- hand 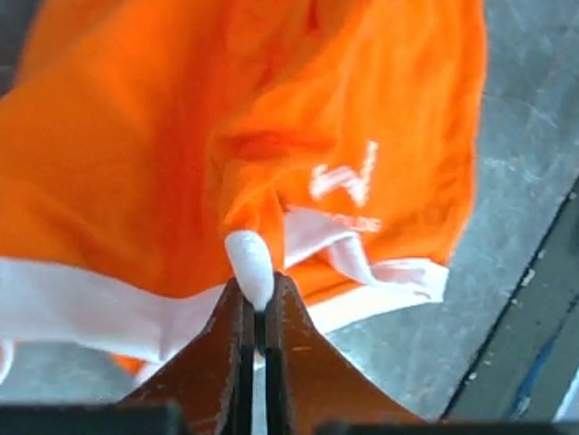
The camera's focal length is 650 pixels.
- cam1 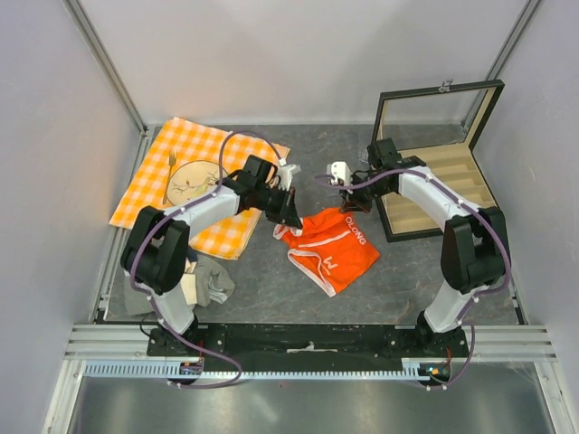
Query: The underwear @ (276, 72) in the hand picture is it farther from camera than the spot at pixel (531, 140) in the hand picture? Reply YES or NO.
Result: NO.
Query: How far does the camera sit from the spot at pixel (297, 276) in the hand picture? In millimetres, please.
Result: 261
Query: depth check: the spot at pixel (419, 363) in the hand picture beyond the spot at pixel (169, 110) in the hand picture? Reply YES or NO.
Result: YES.
